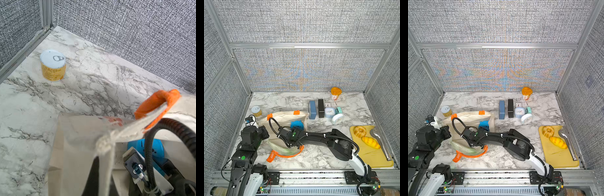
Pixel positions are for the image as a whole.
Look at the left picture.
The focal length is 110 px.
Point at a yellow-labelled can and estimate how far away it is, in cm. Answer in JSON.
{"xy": [53, 65], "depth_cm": 32.4}
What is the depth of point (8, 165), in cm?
23.3
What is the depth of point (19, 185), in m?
0.224
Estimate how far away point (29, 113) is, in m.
0.294
